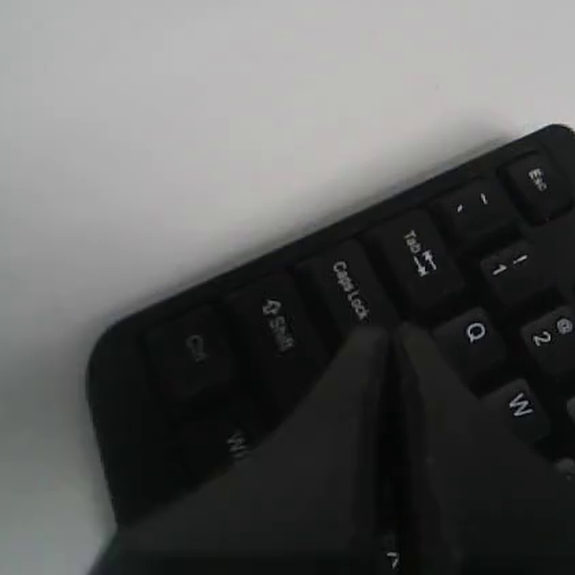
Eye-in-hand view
### How far off is the keyboard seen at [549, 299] from the hand's fingertips? Use a full sentence.
The distance from the fingertips to the keyboard is 60 millimetres.

